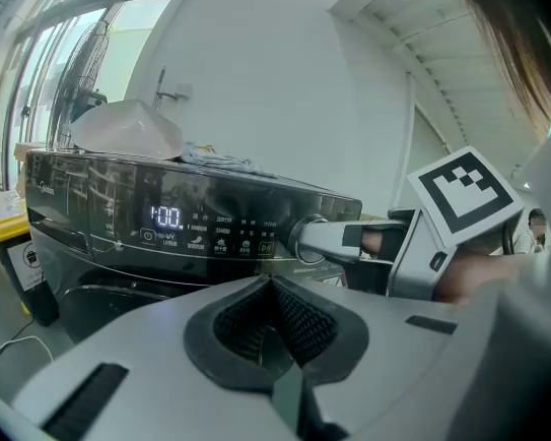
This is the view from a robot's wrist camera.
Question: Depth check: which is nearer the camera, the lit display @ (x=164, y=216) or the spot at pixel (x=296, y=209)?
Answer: lit display @ (x=164, y=216)

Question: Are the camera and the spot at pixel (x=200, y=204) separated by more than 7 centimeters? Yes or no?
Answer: Yes.

